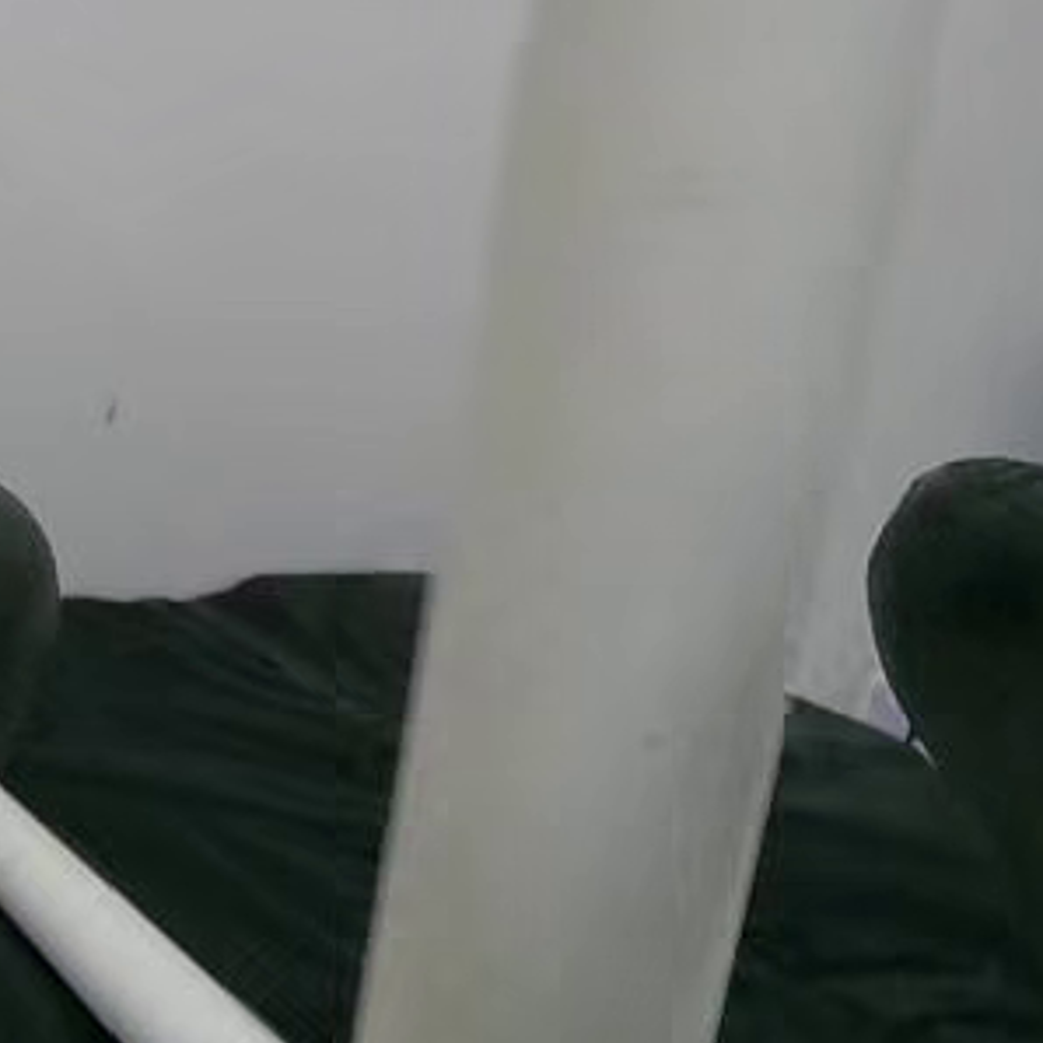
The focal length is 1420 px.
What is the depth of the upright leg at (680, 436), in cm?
8.5
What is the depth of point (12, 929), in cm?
45.6
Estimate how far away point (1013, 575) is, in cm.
8.6
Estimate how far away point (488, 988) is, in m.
0.077
